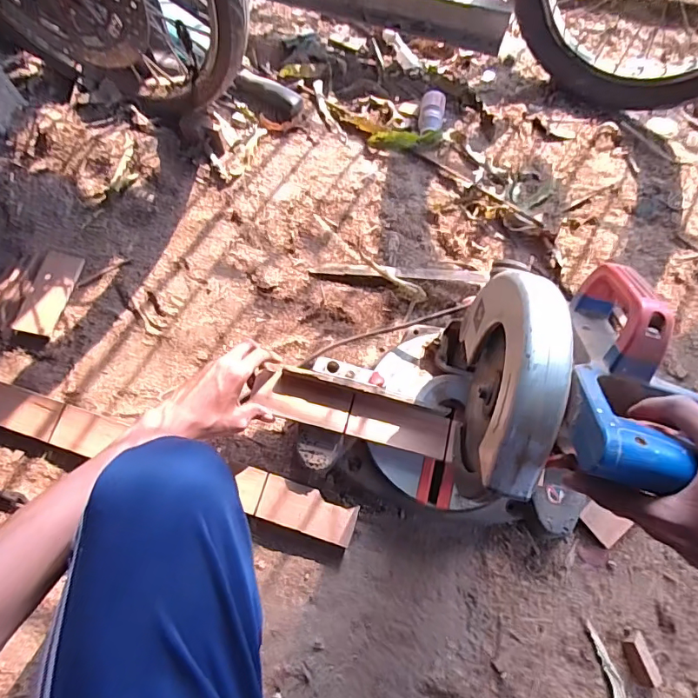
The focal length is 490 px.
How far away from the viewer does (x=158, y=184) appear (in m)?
0.75

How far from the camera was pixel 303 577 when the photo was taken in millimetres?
609

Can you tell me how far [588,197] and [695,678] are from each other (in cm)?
66.7

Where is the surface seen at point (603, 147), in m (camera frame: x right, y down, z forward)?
(0.419, -0.332, 0.810)

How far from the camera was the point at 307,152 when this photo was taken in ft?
2.55

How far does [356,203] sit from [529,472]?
1.668 ft

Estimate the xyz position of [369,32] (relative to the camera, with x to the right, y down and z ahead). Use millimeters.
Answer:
(38, -578, 895)

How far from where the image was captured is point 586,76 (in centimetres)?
83.6

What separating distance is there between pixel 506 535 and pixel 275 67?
82.0 cm

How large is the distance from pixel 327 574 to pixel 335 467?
13.0 centimetres

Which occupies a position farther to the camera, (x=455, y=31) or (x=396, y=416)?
(x=455, y=31)

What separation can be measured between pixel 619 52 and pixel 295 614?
109.4 centimetres

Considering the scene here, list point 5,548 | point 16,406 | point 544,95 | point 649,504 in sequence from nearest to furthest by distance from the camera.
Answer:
1. point 649,504
2. point 5,548
3. point 16,406
4. point 544,95

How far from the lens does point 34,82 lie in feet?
2.65

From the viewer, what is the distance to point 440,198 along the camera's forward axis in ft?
2.52

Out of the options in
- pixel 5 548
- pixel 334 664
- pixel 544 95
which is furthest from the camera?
pixel 544 95

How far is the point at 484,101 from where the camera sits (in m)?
0.83

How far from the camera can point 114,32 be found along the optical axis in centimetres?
63.8

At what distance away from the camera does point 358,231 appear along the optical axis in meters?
0.74

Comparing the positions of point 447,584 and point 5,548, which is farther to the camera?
point 447,584

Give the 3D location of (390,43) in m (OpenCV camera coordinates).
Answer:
(0.075, -0.550, 0.881)

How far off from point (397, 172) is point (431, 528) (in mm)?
529

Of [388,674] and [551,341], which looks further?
[388,674]
